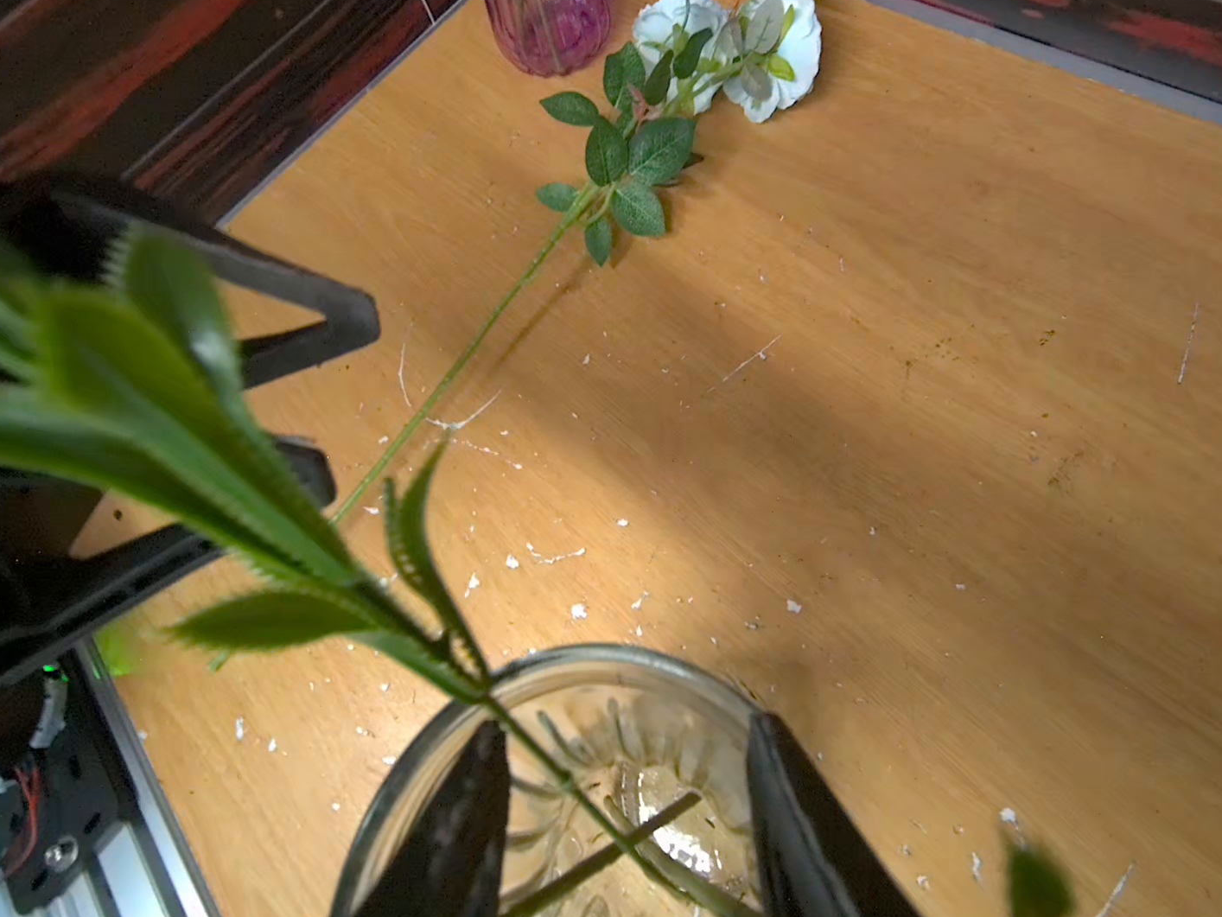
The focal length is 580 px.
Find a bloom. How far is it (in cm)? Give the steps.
Position in the image: (773, 82)
Edges: (743, 46), (819, 61)
Apparent size = sqrt((819 - 743)^2 + (61 - 46)^2) = 77 px
Real size: about 5.3 cm
Depth = focal length * real size / apparent size = 580 * 5.3 / 77 = 39.9 cm
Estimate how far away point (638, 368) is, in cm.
37.7
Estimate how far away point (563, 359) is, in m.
0.390
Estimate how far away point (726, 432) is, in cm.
34.9
